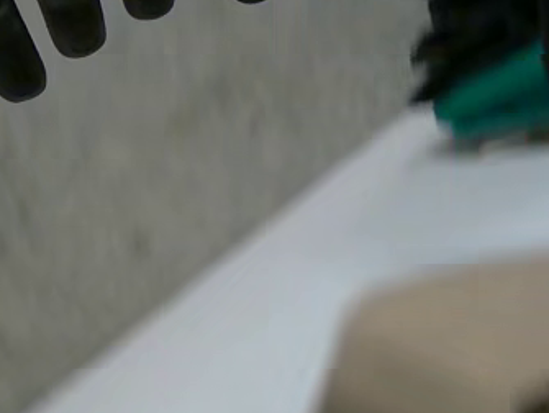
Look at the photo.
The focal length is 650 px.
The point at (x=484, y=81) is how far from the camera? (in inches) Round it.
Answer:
21
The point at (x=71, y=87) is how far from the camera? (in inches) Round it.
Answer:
26
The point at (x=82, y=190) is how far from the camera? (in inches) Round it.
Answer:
26
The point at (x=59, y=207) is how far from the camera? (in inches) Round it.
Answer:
25
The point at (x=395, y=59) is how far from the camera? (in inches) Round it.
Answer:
36
